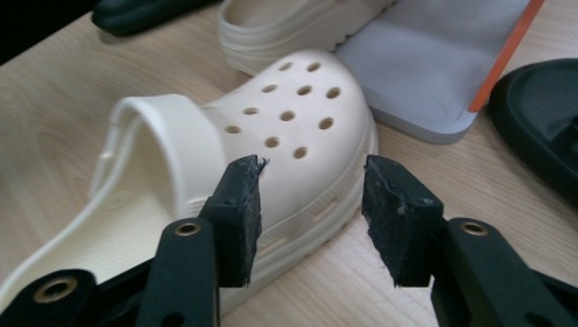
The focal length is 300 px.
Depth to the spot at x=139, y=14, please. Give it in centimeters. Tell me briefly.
Its depth is about 34.8 cm.

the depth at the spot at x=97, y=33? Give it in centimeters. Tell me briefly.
Around 38.5 cm.

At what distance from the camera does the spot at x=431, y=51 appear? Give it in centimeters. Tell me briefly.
Roughly 25.5 cm.

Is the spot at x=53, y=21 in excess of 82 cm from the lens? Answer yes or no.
no

